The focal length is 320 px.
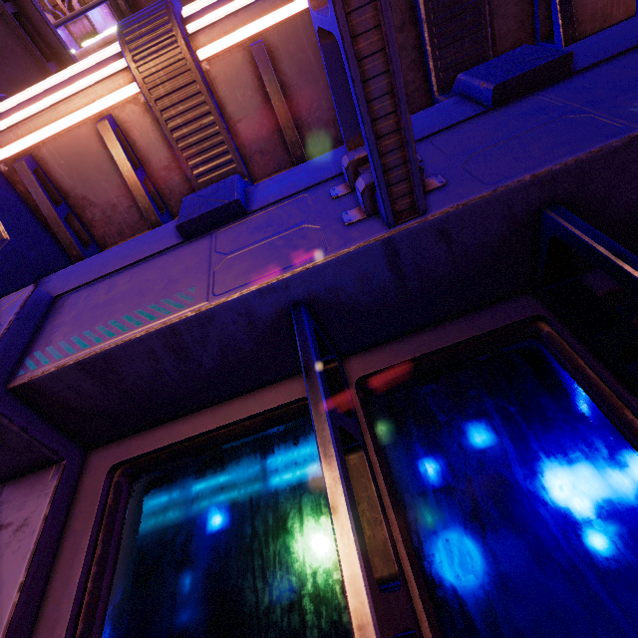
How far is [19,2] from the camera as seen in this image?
4.30 meters

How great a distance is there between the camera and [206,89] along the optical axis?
211 cm

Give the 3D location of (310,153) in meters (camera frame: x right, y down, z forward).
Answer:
(-0.06, -1.25, 2.41)

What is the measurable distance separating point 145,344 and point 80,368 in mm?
355

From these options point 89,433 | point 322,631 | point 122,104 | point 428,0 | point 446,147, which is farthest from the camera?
point 122,104

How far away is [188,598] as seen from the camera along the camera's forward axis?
138 cm

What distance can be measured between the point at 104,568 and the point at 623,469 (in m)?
2.26

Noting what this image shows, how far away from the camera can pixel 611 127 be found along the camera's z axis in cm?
131

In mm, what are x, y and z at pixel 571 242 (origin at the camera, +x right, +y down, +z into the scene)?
(991, -299, 1251)

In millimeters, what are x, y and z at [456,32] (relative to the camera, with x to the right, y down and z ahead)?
(887, -1855, 2064)

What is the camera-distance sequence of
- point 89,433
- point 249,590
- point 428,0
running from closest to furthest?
1. point 249,590
2. point 89,433
3. point 428,0

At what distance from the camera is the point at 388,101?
1.12 m

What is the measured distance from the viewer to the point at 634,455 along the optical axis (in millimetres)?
1201

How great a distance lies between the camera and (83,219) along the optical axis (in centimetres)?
251

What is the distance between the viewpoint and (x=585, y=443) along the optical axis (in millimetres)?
1271

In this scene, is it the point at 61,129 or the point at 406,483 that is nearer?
the point at 406,483

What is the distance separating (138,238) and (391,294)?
173cm

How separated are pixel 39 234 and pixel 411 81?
2.97 metres

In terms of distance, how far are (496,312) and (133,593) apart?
2157 mm

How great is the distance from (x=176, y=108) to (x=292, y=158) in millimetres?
824

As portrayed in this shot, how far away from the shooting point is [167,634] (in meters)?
1.33

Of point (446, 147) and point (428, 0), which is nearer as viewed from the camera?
point (446, 147)

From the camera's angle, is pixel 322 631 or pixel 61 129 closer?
pixel 322 631
